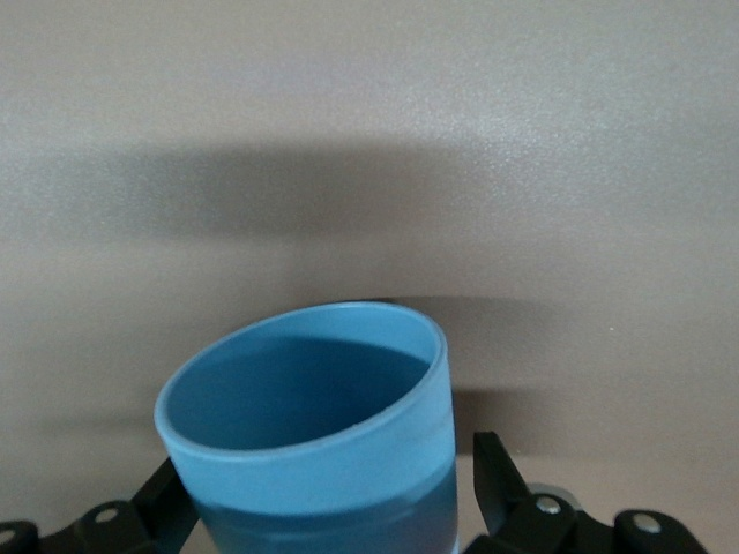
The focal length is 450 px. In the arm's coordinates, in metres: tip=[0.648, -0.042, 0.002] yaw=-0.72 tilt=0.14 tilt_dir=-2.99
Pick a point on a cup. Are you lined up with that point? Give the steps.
Cup: pixel (306, 427)
Where the gripper would land: (342, 441)
Error right in the picture: about -0.011 m
Error up in the picture: about 0.009 m
Picture right, in the arm's axes = (cos(yaw), sin(yaw)) = (cos(-0.72), sin(-0.72)) = (0.752, -0.659)
Picture up, in the arm's axes = (-sin(yaw), cos(yaw)) = (0.659, 0.752)
Move = error right * picture right + error up * picture up = -0.011 * (0.752, -0.659) + 0.009 * (0.659, 0.752) = (-0.002, 0.014) m
New position = tip + move = (0.648, -0.042) + (-0.002, 0.014) = (0.646, -0.028) m
Length of the move = sqrt((-0.002)^2 + 0.014^2) = 0.014 m
Lined up (within 0.02 m)? 0.014 < 0.02, so yes
